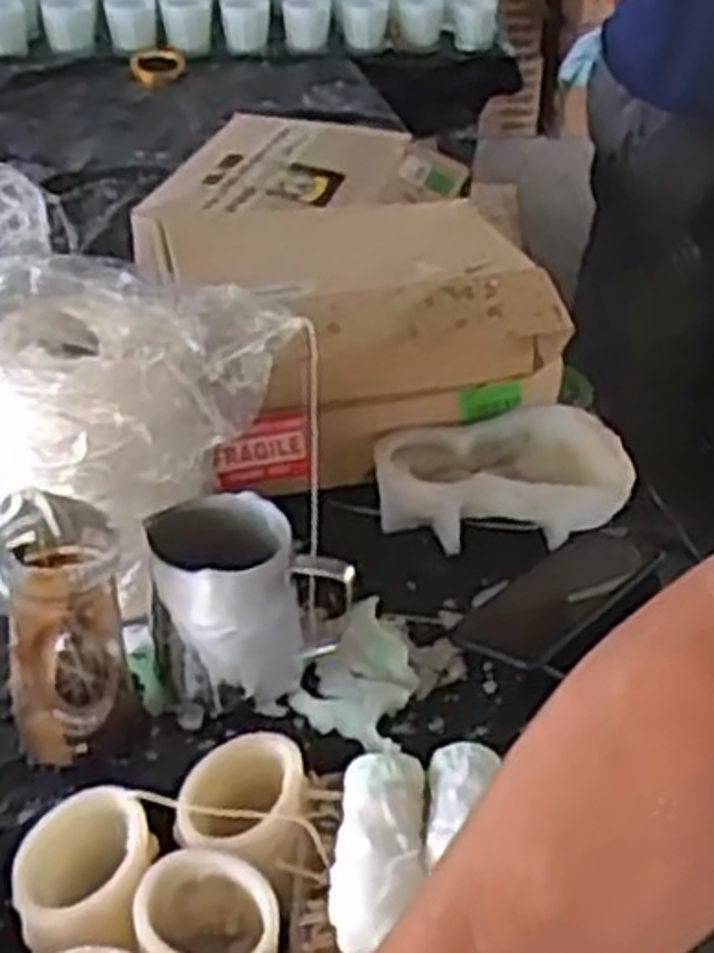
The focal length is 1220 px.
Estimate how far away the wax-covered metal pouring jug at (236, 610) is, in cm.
73.6
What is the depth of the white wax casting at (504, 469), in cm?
90.0
